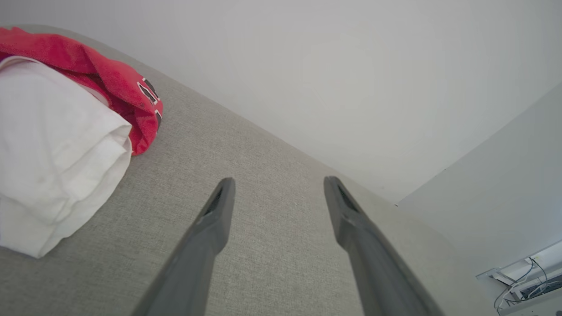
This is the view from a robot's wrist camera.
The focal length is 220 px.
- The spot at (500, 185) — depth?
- The depth is 834 millimetres.
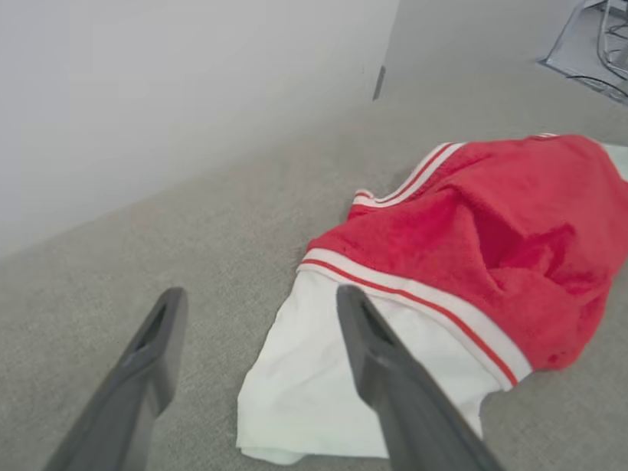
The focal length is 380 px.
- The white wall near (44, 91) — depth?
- The depth is 301 millimetres.
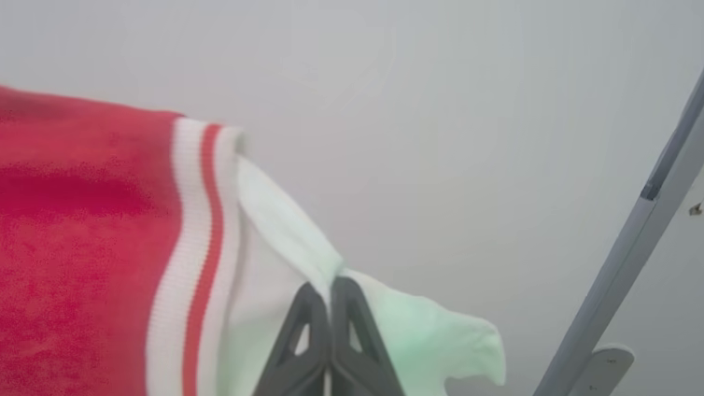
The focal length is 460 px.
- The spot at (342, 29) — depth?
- The depth is 274 millimetres.
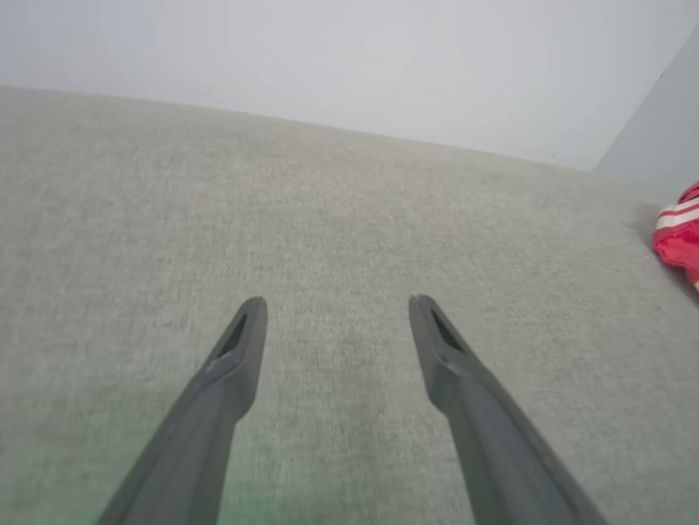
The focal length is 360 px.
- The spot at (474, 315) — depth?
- The depth is 178 millimetres.
